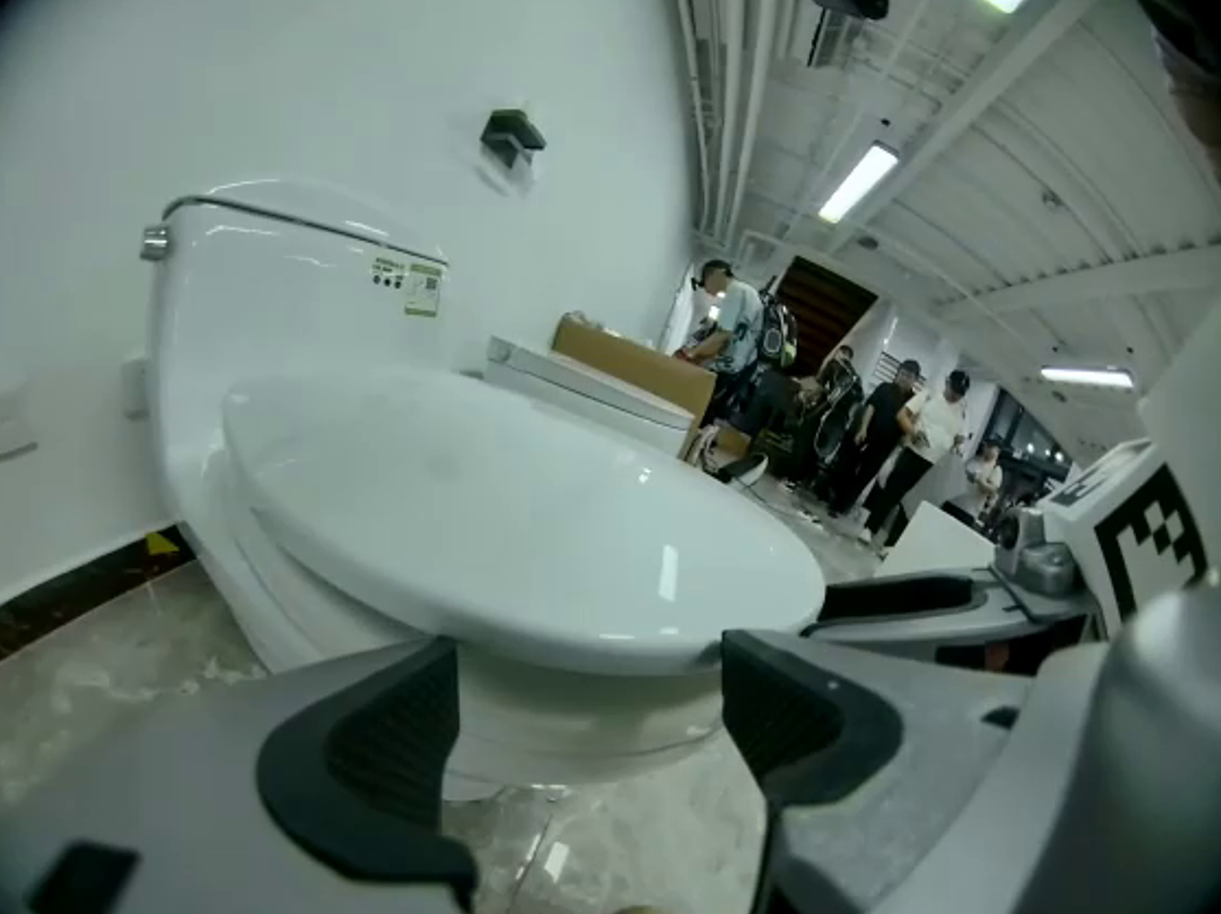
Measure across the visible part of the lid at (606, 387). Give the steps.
Physical size ≈ 64.4 cm
Endpoints: (491, 344), (692, 420)
Apparent size = √((692 - 491)² + (420 - 344)²) = 215 px
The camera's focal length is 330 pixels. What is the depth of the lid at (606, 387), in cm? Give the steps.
Depth = focal length × physical size / apparent size = 330 × 64.4 / 215 = 98.8 cm
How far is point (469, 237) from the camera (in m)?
0.786
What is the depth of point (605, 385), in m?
0.878
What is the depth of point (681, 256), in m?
3.522
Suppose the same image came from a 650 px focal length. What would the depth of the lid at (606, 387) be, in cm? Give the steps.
Depth = focal length × physical size / apparent size = 650 × 64.4 / 215 = 194.7 cm
